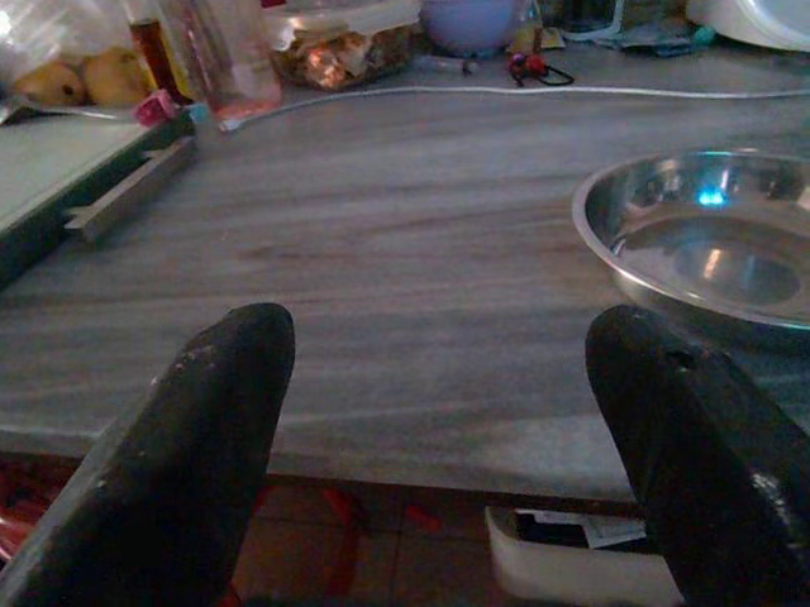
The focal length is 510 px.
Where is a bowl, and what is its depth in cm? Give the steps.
Location: (465, 25)
Edge pixels: (424, 27), (515, 27)
Size in the image = 515 - 424 = 91 px
Physical size ≈ 10.2 cm
Distance from the camera = focal length × physical size / size in the image = 510 × 10.2 / 91 = 57.2 cm
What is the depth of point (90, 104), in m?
0.484
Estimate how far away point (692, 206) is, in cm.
24.4
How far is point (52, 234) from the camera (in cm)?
29.9
